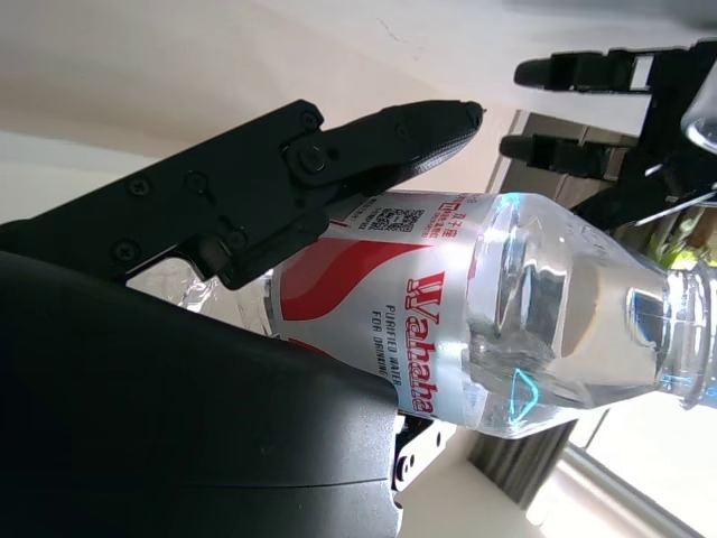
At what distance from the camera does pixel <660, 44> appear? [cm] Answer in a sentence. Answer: Pixel <660, 44> sits 28.5 centimeters from the camera.
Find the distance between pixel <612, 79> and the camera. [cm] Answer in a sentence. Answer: The estimated depth of pixel <612, 79> from the camera is 28.5 centimeters.
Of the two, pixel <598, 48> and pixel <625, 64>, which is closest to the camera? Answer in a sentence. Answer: From the camera's viewpoint, the closer of pixel <598, 48> and pixel <625, 64> is pixel <625, 64>.
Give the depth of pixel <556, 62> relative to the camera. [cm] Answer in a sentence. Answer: The picture puts pixel <556, 62> at a depth of 31.1 centimeters.
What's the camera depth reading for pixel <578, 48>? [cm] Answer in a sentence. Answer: In this image, the depth of pixel <578, 48> is roughly 35.7 centimeters.
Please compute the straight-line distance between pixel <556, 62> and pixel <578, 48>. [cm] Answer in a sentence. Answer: Going straight from pixel <556, 62> to pixel <578, 48> covers 6.9 centimeters.
